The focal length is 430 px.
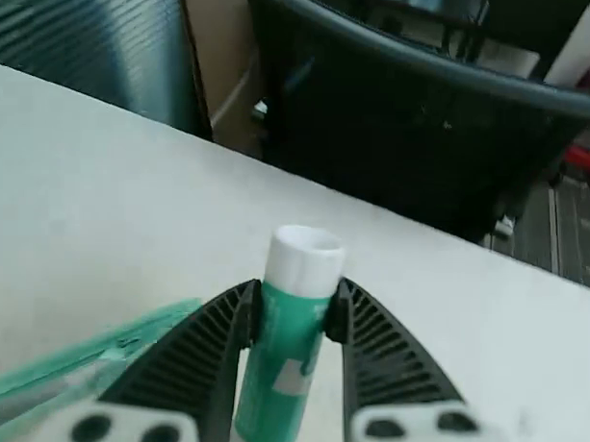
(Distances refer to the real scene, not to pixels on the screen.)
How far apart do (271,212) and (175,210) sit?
11.6cm

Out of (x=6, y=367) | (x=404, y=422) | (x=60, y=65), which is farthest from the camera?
(x=60, y=65)

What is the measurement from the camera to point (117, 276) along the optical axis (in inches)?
18.03

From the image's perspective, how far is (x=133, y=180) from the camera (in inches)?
21.39

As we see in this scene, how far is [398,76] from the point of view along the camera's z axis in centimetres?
60.1

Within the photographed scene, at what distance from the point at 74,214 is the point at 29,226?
0.045 m

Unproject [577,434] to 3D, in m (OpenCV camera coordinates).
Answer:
(0.283, 0.214, 0.425)

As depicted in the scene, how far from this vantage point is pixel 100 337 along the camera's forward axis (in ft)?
1.324

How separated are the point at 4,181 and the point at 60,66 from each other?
1.705ft

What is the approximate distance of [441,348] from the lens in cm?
46.0

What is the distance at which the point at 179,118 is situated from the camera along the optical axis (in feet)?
4.680

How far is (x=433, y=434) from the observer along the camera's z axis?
7.2cm

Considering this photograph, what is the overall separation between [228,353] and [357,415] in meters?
0.037

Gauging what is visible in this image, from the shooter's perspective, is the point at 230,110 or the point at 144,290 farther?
the point at 230,110

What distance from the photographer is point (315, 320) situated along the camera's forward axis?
12.8cm

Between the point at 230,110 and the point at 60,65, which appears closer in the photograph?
the point at 60,65

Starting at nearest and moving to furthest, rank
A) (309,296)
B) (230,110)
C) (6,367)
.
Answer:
(309,296)
(6,367)
(230,110)

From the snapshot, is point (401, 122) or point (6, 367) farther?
point (401, 122)

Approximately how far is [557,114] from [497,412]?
14.72 inches

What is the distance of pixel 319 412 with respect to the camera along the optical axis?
398 millimetres

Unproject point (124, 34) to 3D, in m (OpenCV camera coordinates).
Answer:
(-0.416, -0.457, 1.075)

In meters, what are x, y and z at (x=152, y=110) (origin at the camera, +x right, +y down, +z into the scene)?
(-0.413, -0.320, 1.275)

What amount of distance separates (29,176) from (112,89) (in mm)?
647
